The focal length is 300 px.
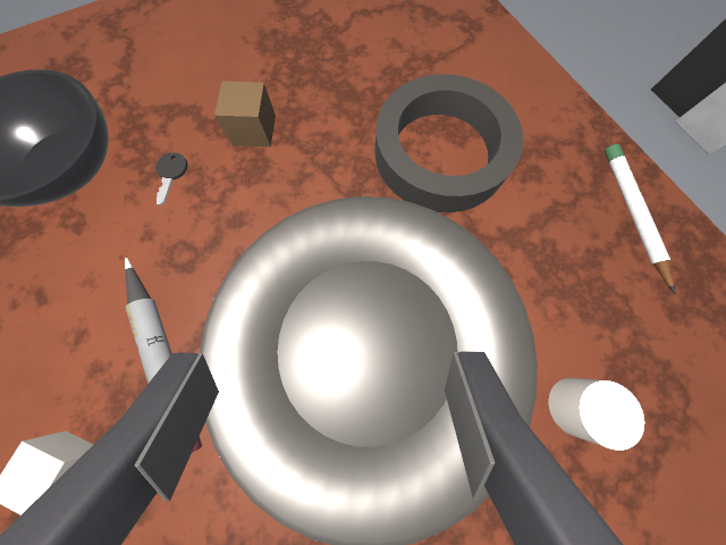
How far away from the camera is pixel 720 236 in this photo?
22.5cm

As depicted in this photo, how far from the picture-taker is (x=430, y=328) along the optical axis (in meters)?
0.201

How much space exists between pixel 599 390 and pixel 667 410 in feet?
0.229

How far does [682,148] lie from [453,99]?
5.316ft

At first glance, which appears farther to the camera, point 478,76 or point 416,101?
point 478,76

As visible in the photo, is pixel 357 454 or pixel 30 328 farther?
pixel 30 328

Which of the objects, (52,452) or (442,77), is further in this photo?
(442,77)

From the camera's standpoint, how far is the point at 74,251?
0.220m

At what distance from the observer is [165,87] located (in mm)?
263

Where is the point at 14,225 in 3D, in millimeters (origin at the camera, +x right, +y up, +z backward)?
(-262, 35, -226)

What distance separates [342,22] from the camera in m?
0.286

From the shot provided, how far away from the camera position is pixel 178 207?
0.757 feet

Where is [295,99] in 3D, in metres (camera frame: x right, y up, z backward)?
(-0.058, 0.149, -0.260)

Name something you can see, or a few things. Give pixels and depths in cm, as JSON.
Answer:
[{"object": "cube", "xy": [245, 114], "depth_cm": 21.7}, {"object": "marker", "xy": [146, 327], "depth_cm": 19.0}, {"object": "block", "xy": [38, 468], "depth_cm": 15.7}, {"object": "cap", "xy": [597, 412], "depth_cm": 16.4}, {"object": "key", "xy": [169, 173], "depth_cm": 23.6}, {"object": "pen", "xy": [640, 214], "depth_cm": 22.1}]

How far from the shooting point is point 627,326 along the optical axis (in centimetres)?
20.6

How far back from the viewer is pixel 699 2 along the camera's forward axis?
4.805ft

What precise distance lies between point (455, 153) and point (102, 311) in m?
0.285

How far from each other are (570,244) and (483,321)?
9.5cm
